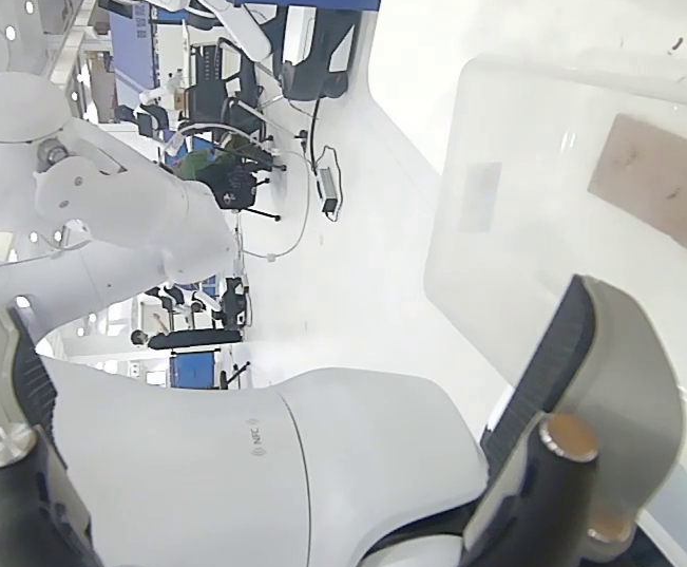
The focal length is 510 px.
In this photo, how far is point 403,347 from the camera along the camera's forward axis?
209.6cm

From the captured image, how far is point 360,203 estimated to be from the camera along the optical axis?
2397 mm

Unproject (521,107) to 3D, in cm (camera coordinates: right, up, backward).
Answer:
(13.9, 13.5, -41.0)

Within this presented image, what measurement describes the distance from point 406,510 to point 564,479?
0.427 m

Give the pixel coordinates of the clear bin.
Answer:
[491, 126]

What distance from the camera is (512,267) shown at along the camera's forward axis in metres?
0.482

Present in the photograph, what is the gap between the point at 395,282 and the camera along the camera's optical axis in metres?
2.131

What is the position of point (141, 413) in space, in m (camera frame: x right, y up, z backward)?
(-0.177, -0.119, -0.444)

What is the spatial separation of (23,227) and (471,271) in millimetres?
372

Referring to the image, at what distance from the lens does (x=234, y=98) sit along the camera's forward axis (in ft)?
9.871

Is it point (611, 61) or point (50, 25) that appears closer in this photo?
point (611, 61)

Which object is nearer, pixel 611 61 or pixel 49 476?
pixel 49 476

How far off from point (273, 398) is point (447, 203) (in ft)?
0.832

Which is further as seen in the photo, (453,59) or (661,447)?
(453,59)

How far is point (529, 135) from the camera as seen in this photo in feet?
1.407

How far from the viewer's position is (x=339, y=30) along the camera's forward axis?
81.19 inches

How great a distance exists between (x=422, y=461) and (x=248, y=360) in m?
3.907

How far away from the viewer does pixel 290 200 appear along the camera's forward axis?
3167 millimetres
